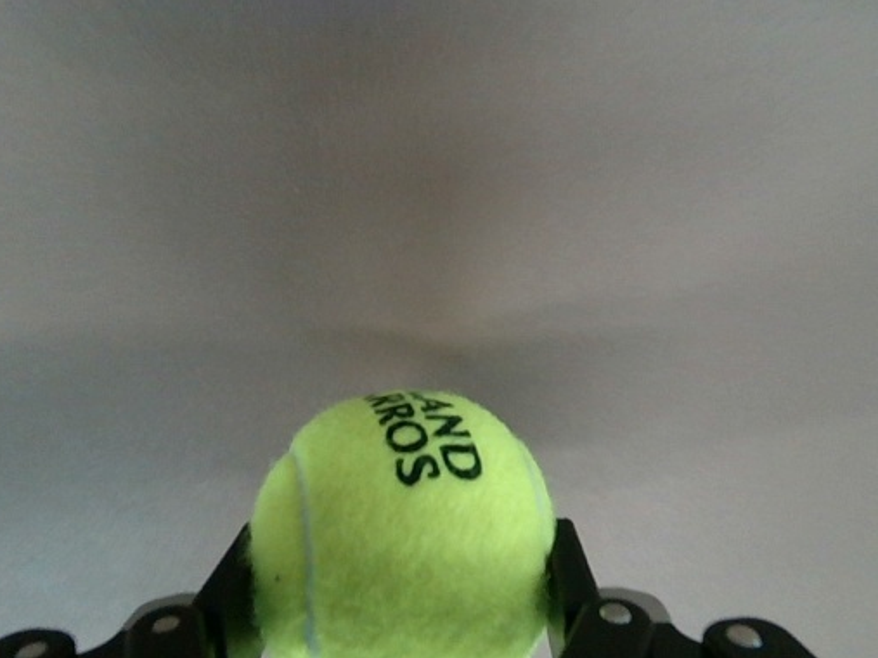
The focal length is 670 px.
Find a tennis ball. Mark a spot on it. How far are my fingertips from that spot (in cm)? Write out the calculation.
Where the fingertips would meet: pixel (408, 548), depth ≈ 16.4 cm
Tennis ball: pixel (404, 525), depth ≈ 12.8 cm
Ahead = object depth - fingertip depth = 12.8 - 16.4 = -3.6 cm
Right of the fingertips ≈ 0.2 cm
Down from the fingertips ≈ -1.7 cm
Distance = sqrt(ahead^2 + right^2 + down^2) = sqrt((-3.6)^2 + 0.2^2 + (-1.7)^2) = 4.0 cm
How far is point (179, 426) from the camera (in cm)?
20.6
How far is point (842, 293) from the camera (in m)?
0.182
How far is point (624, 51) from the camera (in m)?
0.147
